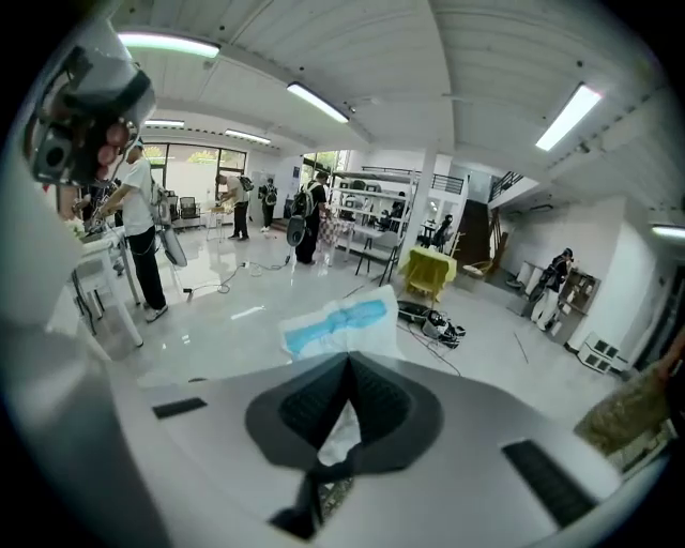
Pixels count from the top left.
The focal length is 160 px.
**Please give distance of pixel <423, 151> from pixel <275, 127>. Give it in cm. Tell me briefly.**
The distance from pixel <423, 151> to pixel <275, 127> is 356.2 cm.

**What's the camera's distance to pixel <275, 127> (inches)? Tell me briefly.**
Seen from the camera, pixel <275, 127> lies at a depth of 118.7 in.

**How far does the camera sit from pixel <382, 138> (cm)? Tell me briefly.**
Pixel <382, 138> sits 311.4 cm from the camera.

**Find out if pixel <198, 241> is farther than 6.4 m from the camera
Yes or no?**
no

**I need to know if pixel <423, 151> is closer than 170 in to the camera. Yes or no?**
yes

